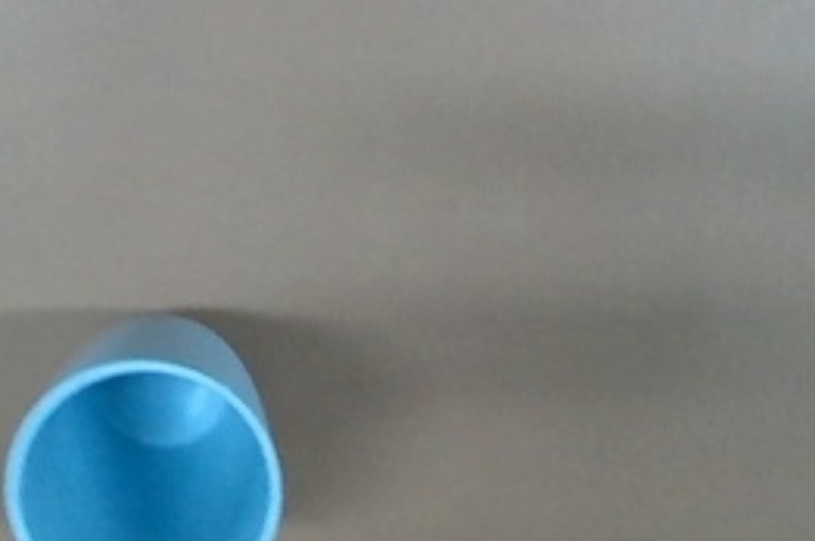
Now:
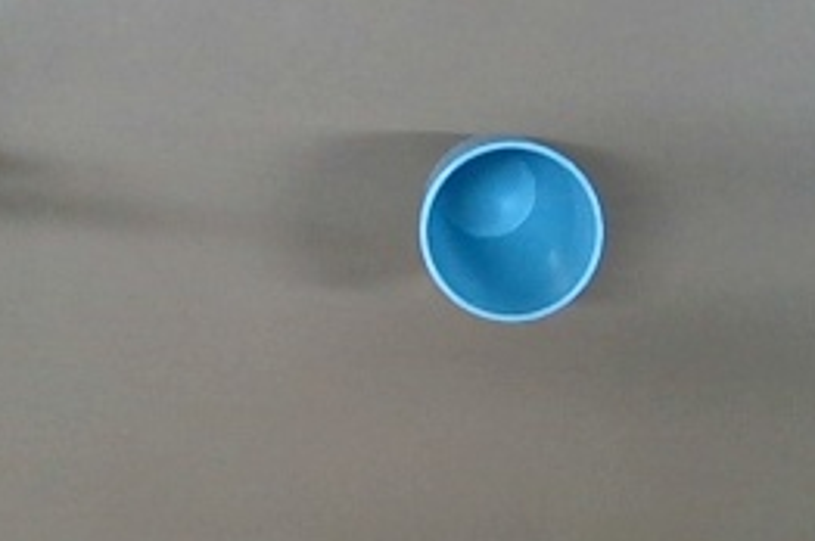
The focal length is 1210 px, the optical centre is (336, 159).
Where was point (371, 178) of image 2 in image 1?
out of view
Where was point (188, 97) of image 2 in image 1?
out of view
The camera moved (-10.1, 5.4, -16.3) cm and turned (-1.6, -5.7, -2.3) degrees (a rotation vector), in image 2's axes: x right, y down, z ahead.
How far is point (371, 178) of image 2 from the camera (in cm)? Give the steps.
In image 1: out of view, so can't triangulate
Estimated depth ≈ 62.2 cm
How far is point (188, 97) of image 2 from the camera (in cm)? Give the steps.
In image 1: out of view, so can't triangulate
Estimated depth ≈ 61.8 cm
